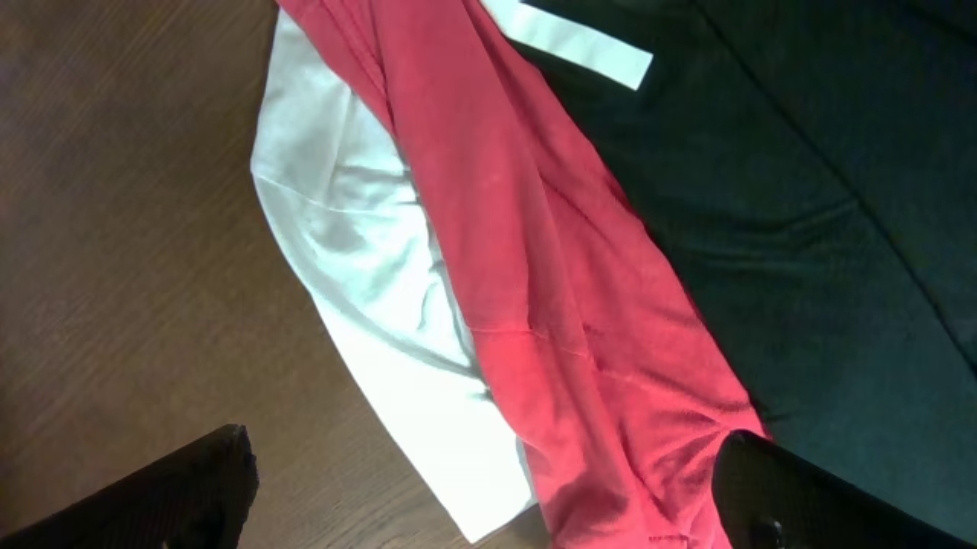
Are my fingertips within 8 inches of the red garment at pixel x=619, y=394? yes
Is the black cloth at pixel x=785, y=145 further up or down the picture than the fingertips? up
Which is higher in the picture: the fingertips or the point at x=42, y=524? the fingertips
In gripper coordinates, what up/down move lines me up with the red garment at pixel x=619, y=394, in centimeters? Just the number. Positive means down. +7.3
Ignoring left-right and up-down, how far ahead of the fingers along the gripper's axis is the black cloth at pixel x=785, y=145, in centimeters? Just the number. 13.0
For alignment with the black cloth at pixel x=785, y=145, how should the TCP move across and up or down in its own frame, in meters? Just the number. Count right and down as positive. +0.121, -0.036
